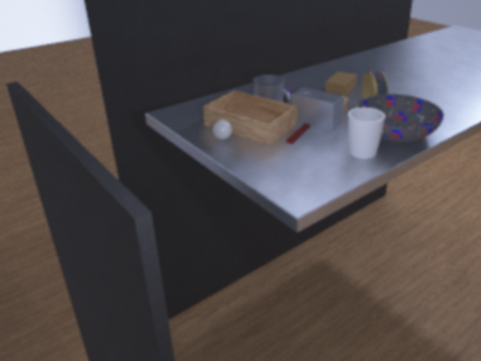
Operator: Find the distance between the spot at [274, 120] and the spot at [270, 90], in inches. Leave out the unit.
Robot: 5.5
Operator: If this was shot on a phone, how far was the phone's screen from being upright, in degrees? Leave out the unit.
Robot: 32
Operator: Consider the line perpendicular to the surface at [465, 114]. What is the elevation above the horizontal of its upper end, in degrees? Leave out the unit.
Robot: 90
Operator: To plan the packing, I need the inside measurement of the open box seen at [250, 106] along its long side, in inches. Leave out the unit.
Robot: 6.4
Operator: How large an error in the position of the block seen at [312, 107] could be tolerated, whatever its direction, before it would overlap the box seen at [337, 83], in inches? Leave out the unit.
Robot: 5.5
